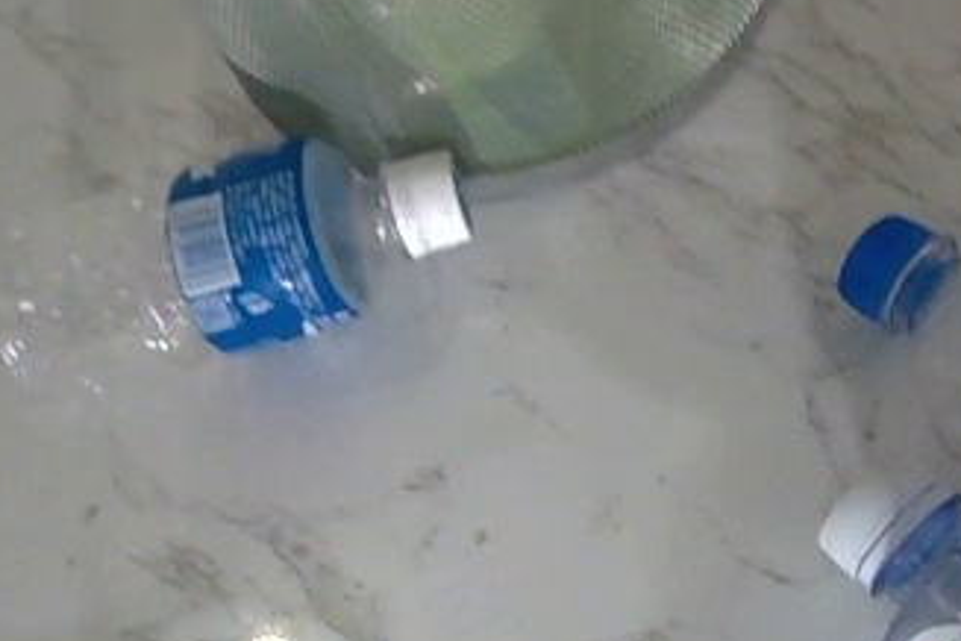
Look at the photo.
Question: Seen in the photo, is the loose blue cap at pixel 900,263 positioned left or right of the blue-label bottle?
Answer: right

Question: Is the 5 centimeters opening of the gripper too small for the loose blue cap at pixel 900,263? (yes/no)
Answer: No

